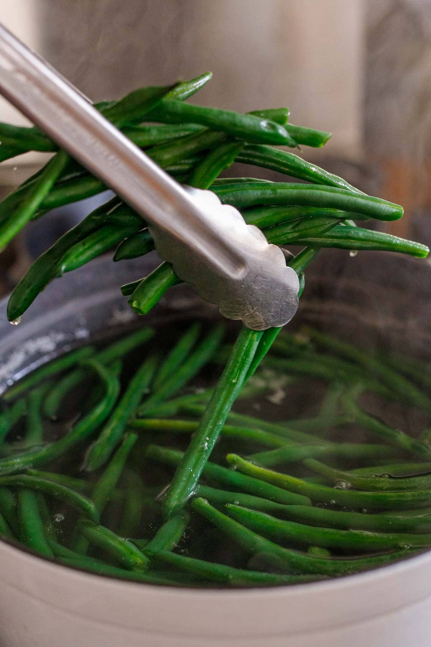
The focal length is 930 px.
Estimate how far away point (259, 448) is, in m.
0.548
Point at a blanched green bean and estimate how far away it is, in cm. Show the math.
Position in the image: (288, 553)
Endpoints: (193, 508), (416, 553)
Apparent size = sqrt((416 - 193)^2 + (553 - 508)^2) = 227 px
Physical size ≈ 11.0 cm
Distance = focal length * physical size / apparent size = 930 * 11.0 / 227 = 45.1 cm
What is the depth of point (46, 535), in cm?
47.8
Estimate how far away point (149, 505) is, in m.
0.502
